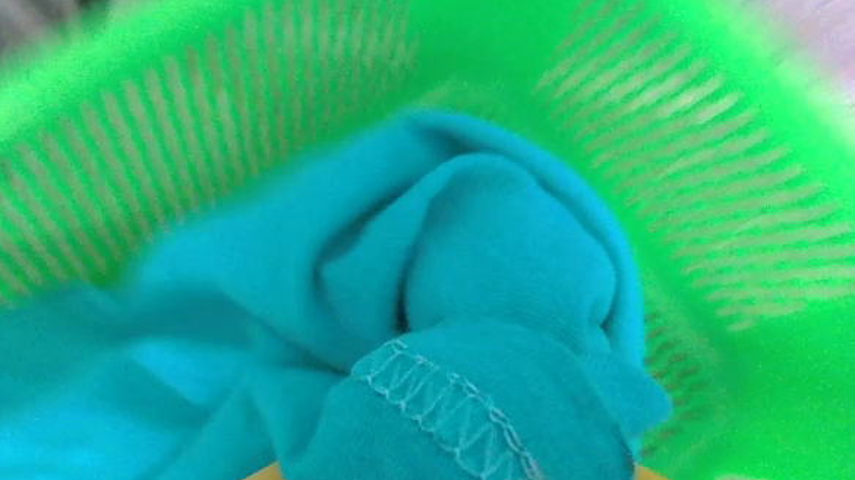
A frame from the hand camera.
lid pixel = no lid in view
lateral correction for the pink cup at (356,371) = pink cup not found
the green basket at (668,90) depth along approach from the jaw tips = 126 mm
